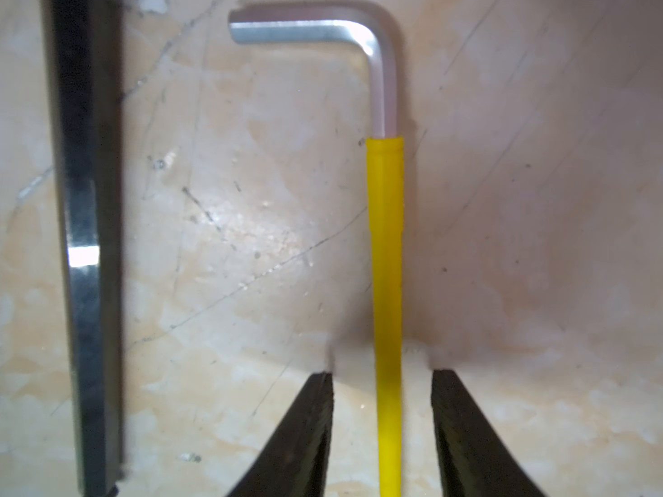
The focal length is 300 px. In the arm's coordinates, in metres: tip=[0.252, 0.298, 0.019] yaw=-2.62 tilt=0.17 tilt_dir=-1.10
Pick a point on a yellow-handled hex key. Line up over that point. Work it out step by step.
Yellow-handled hex key: at (272, 21)
Going straight down, the gripper lands at: (377, 389)
Offset right in the picture ≈ -0.024 m
Offset up in the picture ≈ 0.098 m
Picture right, in the arm's axes = (cos(yaw), sin(yaw)) = (cos(-2.62), sin(-2.62)) = (-0.867, -0.498)
Picture up, in the arm's axes = (-sin(yaw), cos(yaw)) = (0.498, -0.867)
Move = offset right × picture right + offset up × picture up = -0.024 × (-0.867, -0.498) + 0.098 × (0.498, -0.867) = (0.070, -0.073) m
Target = tip + move = (0.252, 0.298) + (0.070, -0.073) = (0.322, 0.225) m
Length of the move = √(0.070² + (-0.073)²) = 0.101 m
Lined up already (within 0.02 m)? 0.101 ≥ 0.02, so no
